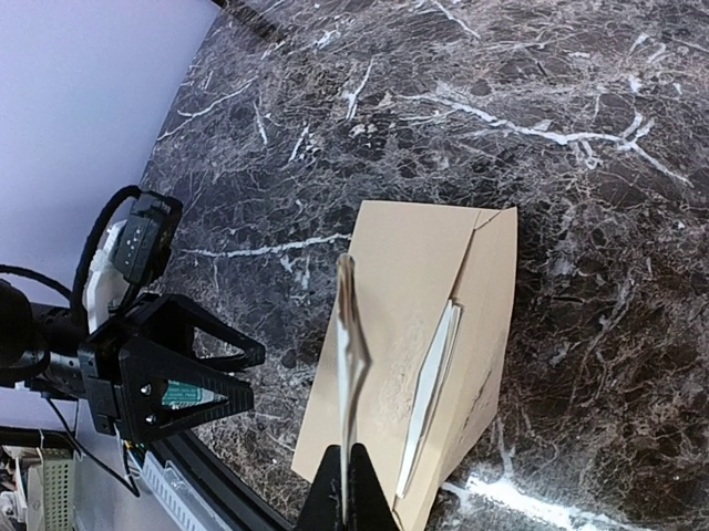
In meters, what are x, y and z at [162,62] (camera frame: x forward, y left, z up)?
(0.628, 0.366, 0.410)

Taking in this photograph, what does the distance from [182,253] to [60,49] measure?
0.484 meters

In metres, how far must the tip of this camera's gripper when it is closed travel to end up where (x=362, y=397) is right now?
0.158

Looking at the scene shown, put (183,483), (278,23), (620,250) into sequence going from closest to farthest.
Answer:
(620,250)
(183,483)
(278,23)

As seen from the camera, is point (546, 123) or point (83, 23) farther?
point (83, 23)

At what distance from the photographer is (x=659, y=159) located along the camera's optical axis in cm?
16.4

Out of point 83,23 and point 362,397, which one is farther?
point 83,23

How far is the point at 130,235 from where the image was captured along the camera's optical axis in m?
0.194

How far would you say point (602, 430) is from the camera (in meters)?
0.157

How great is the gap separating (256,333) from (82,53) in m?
0.626

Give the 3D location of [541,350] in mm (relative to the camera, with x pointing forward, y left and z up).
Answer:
(190, -110, -47)

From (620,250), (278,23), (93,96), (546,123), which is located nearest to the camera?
(620,250)

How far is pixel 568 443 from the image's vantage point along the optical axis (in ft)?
0.545

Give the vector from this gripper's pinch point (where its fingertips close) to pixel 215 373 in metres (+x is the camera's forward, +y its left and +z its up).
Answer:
(0.119, 0.078, -0.012)

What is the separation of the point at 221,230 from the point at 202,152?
155mm

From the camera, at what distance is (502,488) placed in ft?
0.592

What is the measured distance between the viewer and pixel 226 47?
1.797 feet

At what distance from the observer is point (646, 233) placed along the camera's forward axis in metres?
0.165

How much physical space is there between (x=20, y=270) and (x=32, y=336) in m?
0.450

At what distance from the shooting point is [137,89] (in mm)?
605

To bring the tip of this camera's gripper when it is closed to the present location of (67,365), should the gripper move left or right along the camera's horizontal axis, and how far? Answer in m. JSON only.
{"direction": "left", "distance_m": 0.184}

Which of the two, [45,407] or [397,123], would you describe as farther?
[45,407]

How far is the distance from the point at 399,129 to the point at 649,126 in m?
0.187

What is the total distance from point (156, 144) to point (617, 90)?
2.245ft

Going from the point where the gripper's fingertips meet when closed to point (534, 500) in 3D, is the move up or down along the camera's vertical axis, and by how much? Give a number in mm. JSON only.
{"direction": "down", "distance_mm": 80}

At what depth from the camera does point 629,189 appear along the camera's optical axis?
174 millimetres

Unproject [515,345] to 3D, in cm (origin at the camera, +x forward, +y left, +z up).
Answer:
(19.9, -9.8, -4.6)
